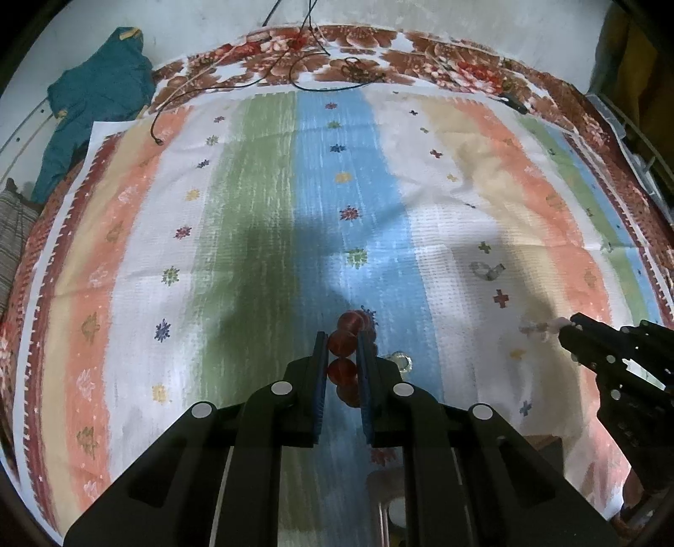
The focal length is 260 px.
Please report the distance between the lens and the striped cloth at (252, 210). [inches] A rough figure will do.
10
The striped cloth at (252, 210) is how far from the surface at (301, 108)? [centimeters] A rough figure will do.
23
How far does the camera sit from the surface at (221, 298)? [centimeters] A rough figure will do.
22
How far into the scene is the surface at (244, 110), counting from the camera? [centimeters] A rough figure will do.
36
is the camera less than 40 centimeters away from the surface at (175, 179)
yep
